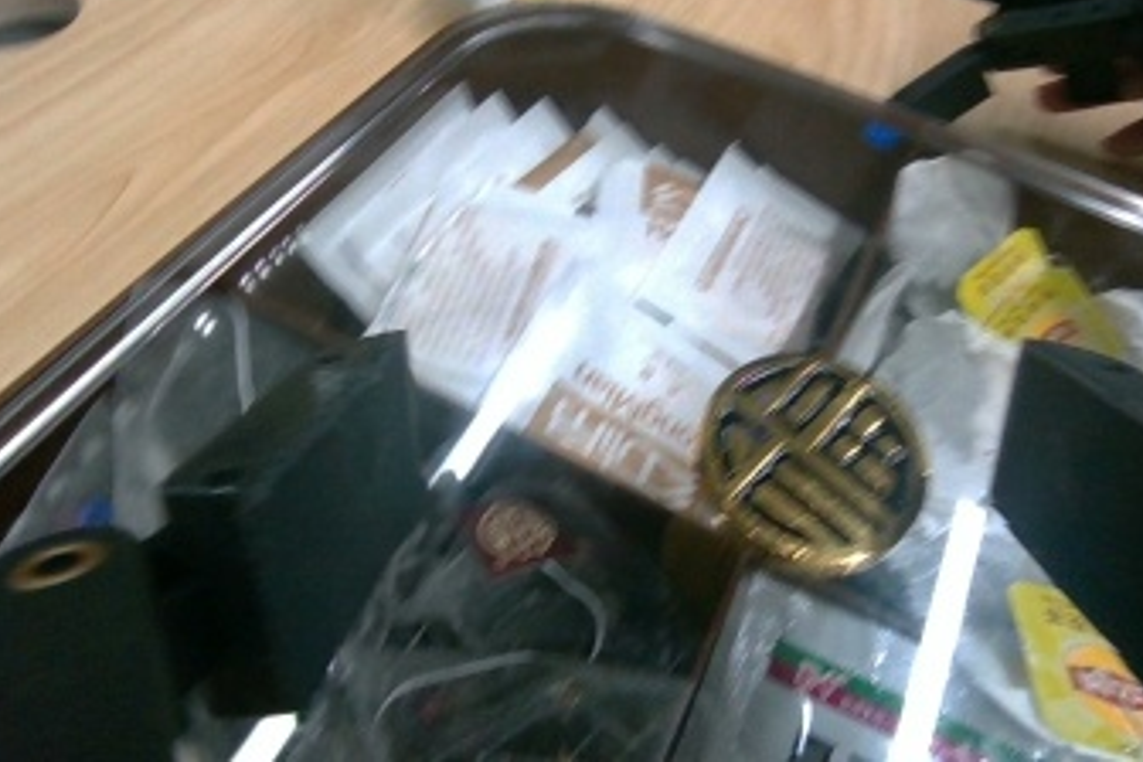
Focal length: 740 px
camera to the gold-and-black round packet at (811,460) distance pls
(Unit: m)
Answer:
0.102 meters
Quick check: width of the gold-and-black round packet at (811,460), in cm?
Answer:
3.1 centimeters
